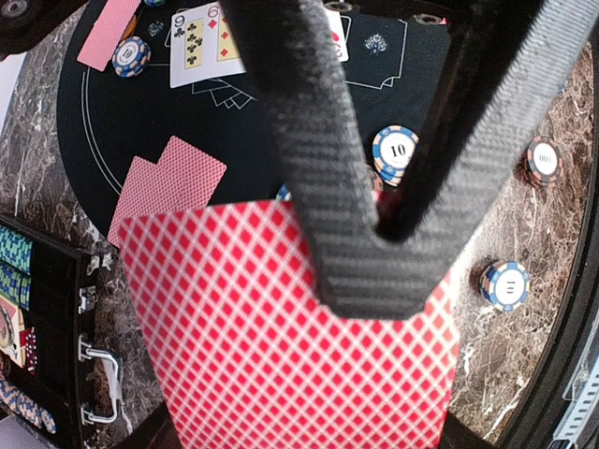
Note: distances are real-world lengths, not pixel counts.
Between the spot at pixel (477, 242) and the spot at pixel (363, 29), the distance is 20.6 centimeters.
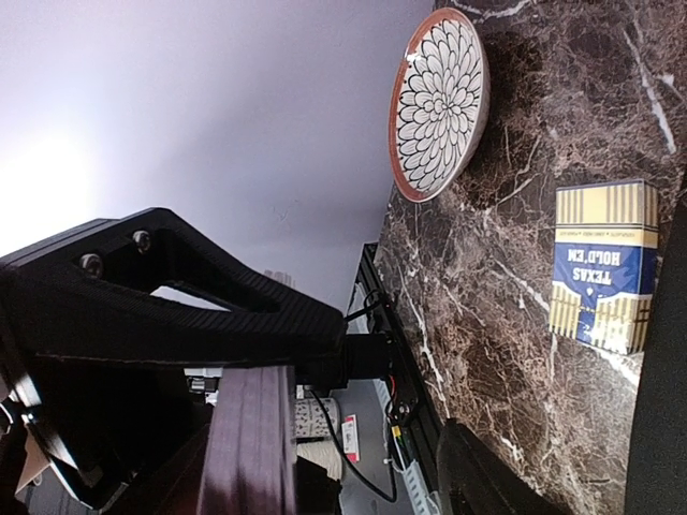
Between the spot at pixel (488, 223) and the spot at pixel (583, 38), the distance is 17.5 centimeters.
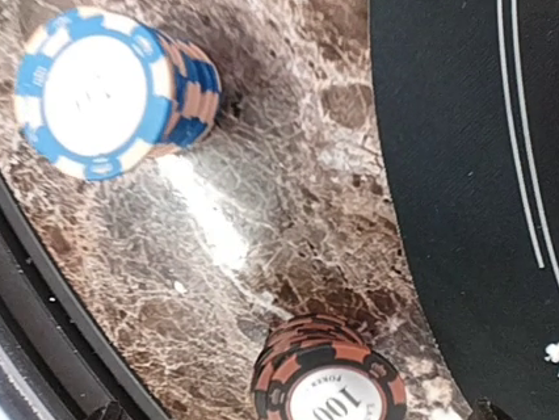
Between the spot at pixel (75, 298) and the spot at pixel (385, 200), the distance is 12.7 centimeters.
